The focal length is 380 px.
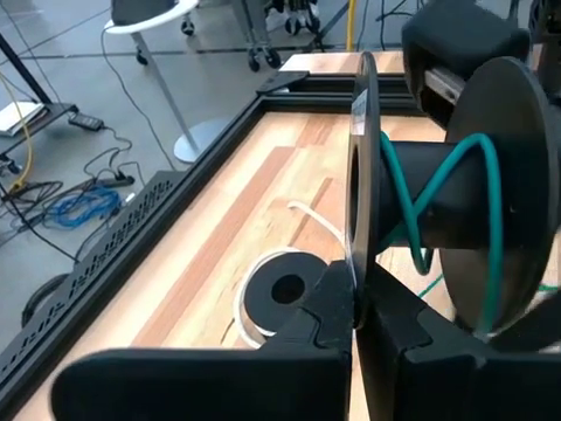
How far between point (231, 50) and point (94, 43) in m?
1.50

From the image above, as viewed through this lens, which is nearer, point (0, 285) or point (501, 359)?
point (501, 359)

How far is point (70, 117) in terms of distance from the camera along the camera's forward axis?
8.092ft

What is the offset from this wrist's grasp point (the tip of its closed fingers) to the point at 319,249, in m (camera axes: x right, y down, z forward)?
(0.015, 0.015, 0.231)

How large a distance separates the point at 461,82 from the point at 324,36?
9.051 ft

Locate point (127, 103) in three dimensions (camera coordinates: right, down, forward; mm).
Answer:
(-989, -699, 2575)

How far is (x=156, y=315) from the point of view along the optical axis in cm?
33.7

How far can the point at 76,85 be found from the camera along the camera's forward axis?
10.023 ft

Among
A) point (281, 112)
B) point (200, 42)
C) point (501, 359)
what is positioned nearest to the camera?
point (501, 359)

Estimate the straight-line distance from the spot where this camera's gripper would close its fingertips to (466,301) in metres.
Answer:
0.04

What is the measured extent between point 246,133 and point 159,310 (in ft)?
0.85

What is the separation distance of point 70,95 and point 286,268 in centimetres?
318.6

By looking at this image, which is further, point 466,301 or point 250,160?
point 250,160

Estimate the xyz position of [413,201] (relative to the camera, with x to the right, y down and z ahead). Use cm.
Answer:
(3.7, -0.2, 10.2)

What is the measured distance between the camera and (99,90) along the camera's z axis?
286.3cm

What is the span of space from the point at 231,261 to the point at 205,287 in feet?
0.11

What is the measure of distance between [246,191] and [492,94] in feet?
1.11

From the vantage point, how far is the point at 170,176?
0.82 m

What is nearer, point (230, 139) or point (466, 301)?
point (466, 301)

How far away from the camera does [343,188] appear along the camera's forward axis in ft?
1.27

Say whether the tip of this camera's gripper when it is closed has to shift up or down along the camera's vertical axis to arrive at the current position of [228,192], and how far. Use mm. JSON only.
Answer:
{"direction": "up", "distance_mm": 40}

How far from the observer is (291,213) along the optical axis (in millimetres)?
382

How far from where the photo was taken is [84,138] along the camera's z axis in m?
2.35

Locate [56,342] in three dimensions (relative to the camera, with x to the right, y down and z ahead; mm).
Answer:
(-182, 107, 324)

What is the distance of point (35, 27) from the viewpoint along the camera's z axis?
13.107 feet

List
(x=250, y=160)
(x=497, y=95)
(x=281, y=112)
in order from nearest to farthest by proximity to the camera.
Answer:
(x=497, y=95) → (x=250, y=160) → (x=281, y=112)

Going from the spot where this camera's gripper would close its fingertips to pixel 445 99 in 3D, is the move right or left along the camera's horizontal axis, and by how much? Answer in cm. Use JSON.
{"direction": "right", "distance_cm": 5.0}
